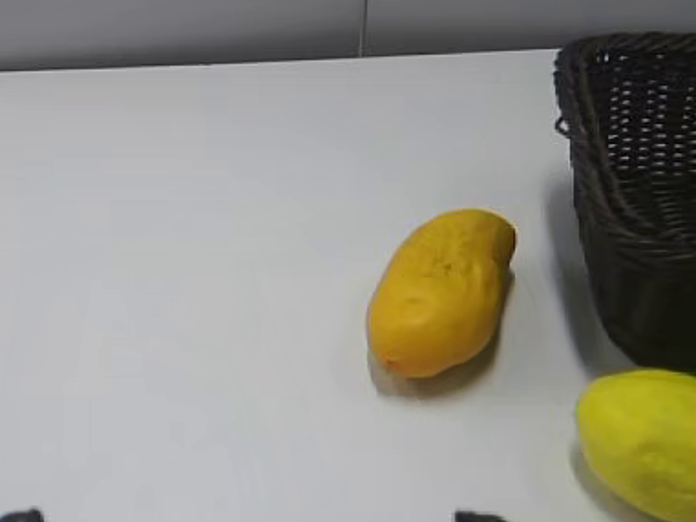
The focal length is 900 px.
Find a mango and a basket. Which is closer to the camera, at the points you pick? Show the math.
Mango: pixel (442, 289), depth: about 44.6 cm
Basket: pixel (695, 201), depth: about 55.8 cm
Depths: 44.6 < 55.8
Answer: mango
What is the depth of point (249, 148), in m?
0.636
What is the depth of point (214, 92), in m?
0.692
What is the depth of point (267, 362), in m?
0.489
